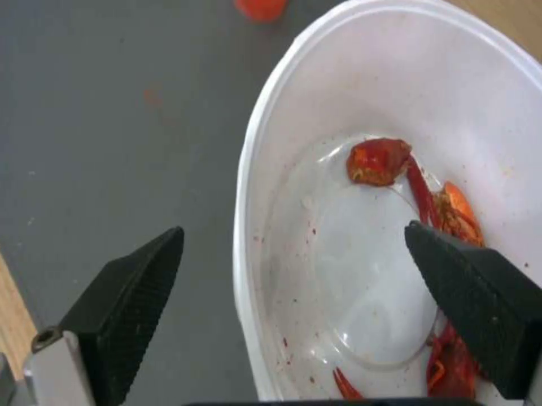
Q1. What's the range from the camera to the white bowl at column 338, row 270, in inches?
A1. Approximately 8.7 in.

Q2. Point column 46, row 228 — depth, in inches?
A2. Approximately 7.3 in.

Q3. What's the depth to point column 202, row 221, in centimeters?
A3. Approximately 20.9 cm.

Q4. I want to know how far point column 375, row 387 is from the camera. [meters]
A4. Approximately 0.207 m.

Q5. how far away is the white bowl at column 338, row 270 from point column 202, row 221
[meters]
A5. Approximately 0.112 m.

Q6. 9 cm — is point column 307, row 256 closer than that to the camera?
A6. Nope.

